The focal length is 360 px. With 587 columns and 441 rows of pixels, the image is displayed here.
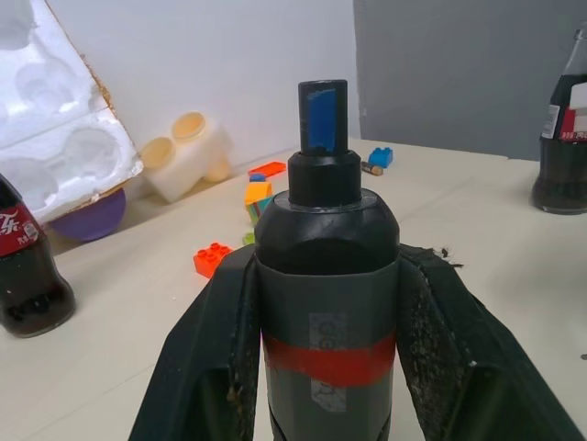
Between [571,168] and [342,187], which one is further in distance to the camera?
[571,168]

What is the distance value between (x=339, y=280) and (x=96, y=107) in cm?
46.5

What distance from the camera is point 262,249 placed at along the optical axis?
0.081 meters

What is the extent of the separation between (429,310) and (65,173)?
46.5 centimetres

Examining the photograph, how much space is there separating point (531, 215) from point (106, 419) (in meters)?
0.416

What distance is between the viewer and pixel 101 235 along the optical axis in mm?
462

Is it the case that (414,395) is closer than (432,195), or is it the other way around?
(414,395)

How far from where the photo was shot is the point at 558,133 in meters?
0.339

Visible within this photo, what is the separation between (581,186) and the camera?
354 mm

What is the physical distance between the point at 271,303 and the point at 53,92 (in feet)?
1.523

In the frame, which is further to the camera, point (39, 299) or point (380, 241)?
point (39, 299)

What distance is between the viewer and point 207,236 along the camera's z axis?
0.434 m

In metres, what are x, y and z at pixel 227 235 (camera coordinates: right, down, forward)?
(-0.075, 0.013, 0.429)

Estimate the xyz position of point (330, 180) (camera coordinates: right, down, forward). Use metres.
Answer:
(0.008, -0.009, 0.077)

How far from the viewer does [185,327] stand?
6.6cm

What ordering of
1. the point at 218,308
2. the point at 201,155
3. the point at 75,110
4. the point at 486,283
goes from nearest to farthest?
the point at 218,308 < the point at 486,283 < the point at 75,110 < the point at 201,155

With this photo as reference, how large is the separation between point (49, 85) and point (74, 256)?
0.201m

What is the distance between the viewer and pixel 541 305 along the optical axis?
0.250m

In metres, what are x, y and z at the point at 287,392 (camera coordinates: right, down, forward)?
(-0.001, 0.041, 0.087)

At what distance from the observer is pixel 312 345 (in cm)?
7.9

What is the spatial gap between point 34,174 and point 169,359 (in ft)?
1.445

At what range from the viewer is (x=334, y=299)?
0.246ft

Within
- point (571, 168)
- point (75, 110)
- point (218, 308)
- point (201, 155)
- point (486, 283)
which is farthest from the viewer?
point (201, 155)
